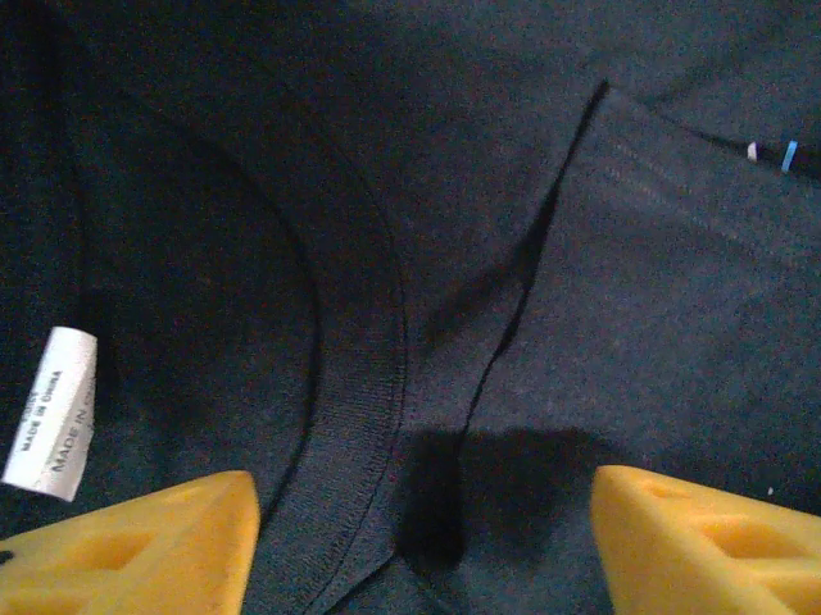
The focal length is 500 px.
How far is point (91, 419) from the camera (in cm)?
11.4
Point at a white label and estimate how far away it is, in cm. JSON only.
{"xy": [49, 451], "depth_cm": 10.3}
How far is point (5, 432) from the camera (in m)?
0.108
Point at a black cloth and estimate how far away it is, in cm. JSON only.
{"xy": [417, 263], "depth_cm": 13.2}
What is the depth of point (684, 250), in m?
0.153
